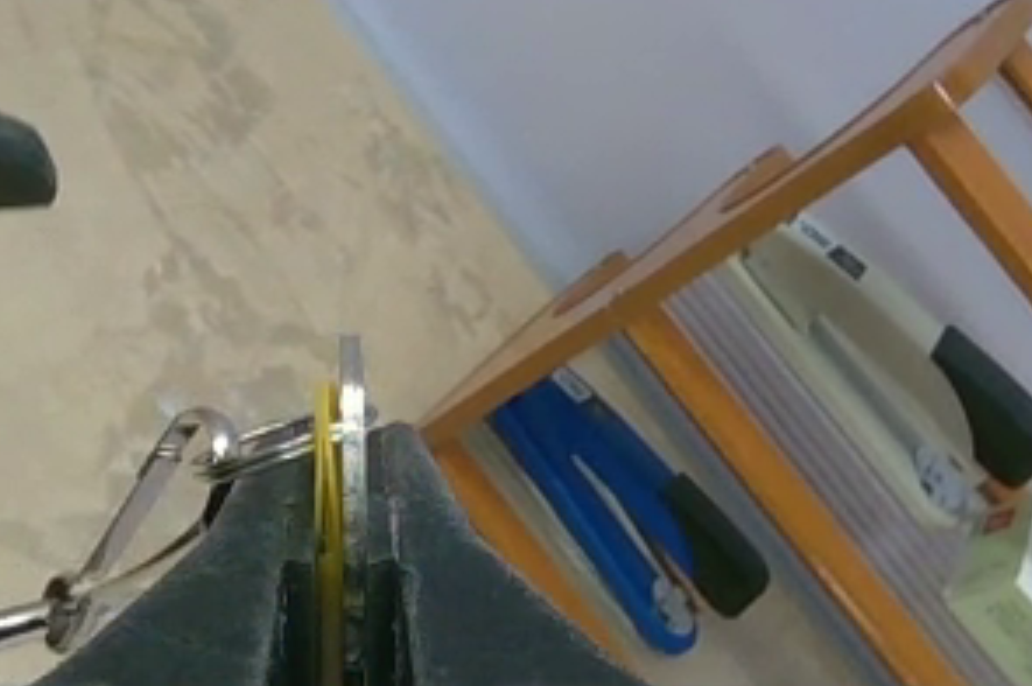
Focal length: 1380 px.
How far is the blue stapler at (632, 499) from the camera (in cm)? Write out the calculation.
Actual size ≈ 5.5 cm
Edge pixels: (575, 540), (669, 474)
Size in the image = sqrt((669 - 575)^2 + (540 - 474)^2) = 115 px
Depth = focal length * actual size / size in the image = 1380 * 5.5 / 115 = 66.0 cm
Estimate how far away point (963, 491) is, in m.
0.567
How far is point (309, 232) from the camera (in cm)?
66.6
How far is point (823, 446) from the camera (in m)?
0.551
